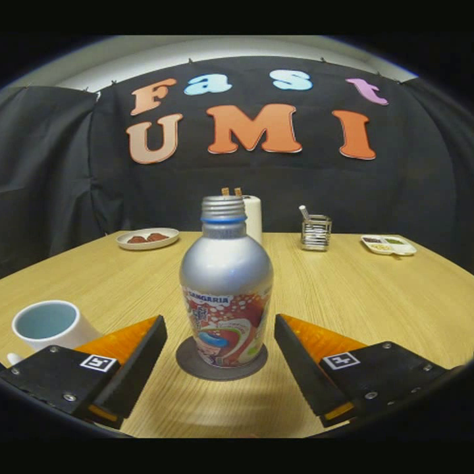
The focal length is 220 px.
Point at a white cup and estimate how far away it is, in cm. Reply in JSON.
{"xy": [49, 324], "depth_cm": 17.6}
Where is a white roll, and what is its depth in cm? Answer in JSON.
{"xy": [252, 218], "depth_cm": 54.8}
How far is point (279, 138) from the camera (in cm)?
69.2
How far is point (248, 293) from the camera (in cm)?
14.7
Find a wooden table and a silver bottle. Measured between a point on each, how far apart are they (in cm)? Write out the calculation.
Wooden table: pixel (379, 297), depth ≈ 30.1 cm
Silver bottle: pixel (226, 284), depth ≈ 14.2 cm
Gap in the image plane ≈ 30.7 cm
Depth gap = 30.1 - 14.2 = 15.9 cm
Distance = √(gap in the image plane² + depth gap²) = √(30.7² + 15.9²) = 34.6 cm
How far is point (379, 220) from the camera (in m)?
0.679
